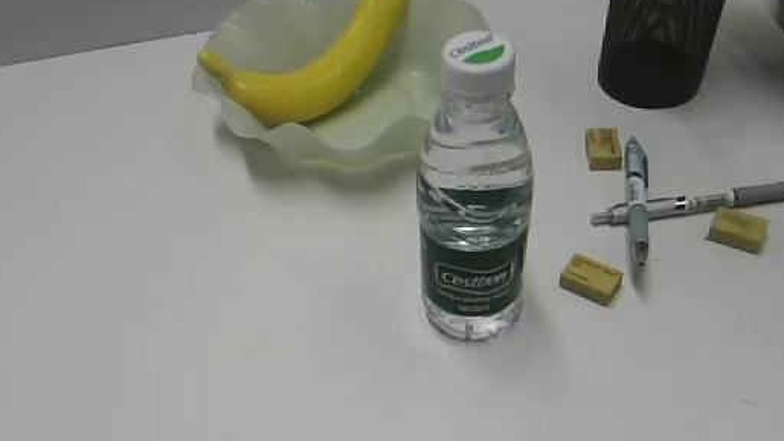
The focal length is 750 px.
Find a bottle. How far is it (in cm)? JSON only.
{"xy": [475, 159], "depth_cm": 34.2}
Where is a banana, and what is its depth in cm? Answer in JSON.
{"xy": [299, 95], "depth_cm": 54.5}
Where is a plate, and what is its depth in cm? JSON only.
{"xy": [289, 25], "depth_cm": 59.9}
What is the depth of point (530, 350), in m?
0.43
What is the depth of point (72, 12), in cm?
62.7
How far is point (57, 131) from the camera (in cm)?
57.9
